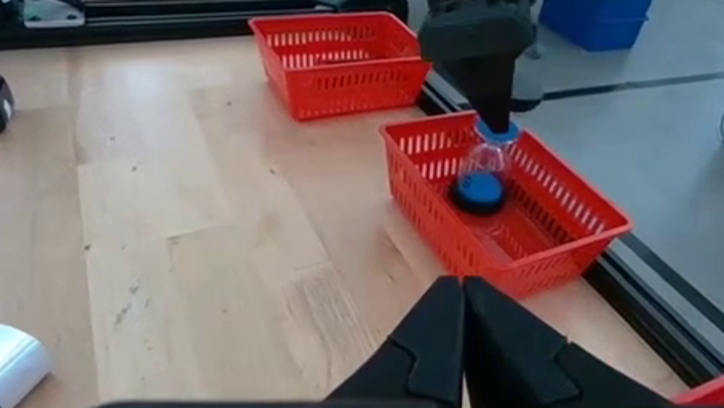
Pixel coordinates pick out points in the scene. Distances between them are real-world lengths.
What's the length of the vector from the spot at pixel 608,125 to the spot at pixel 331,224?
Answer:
2.12 metres
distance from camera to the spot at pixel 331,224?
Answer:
0.37 metres
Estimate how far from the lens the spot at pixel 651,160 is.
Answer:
1.96 metres
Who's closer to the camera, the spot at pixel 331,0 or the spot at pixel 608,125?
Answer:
the spot at pixel 331,0
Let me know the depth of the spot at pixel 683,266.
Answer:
1.52 metres
